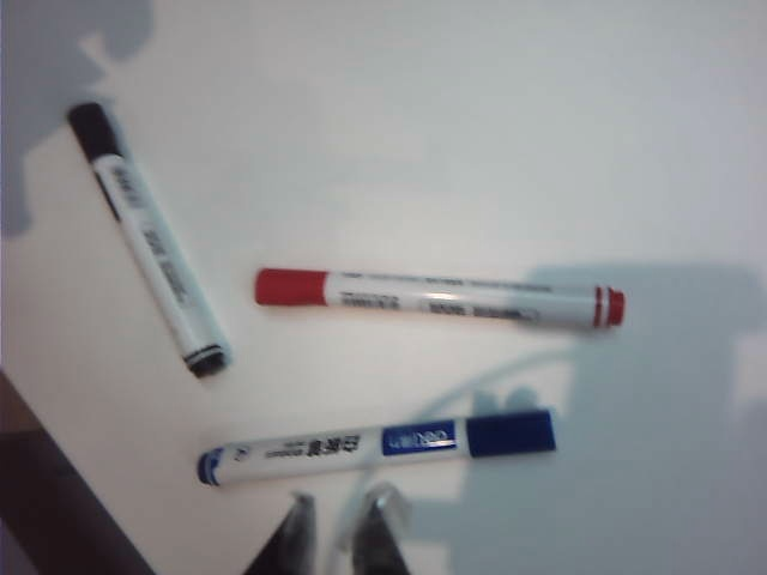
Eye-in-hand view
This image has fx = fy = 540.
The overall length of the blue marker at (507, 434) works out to 143 millimetres.
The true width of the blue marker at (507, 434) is 14 millimetres.
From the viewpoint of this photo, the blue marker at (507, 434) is 202 millimetres away.
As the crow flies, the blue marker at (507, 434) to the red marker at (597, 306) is 57 millimetres.
